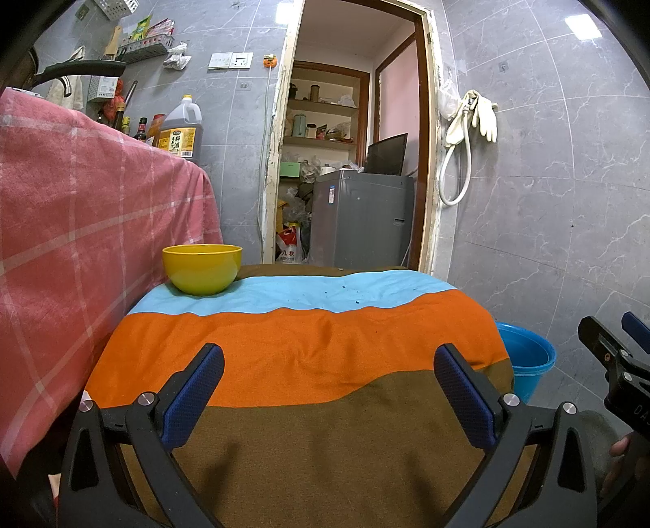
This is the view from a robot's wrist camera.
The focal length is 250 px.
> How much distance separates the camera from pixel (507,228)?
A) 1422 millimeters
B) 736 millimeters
B
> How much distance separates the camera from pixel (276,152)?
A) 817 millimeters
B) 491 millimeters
A
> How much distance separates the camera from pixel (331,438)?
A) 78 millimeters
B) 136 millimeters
B
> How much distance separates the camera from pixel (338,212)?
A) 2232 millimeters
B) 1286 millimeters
B
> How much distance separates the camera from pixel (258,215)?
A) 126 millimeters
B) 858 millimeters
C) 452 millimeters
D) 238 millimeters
B
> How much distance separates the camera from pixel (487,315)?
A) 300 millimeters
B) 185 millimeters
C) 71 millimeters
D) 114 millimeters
A
